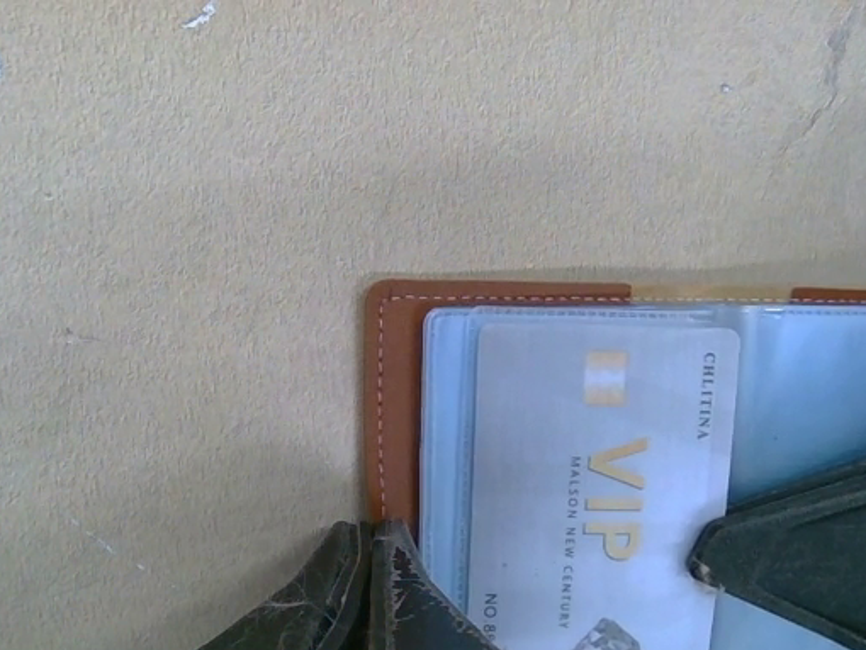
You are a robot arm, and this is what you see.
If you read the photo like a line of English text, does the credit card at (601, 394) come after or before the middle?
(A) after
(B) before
(A) after
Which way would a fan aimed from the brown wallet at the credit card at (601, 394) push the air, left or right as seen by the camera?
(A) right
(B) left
(A) right
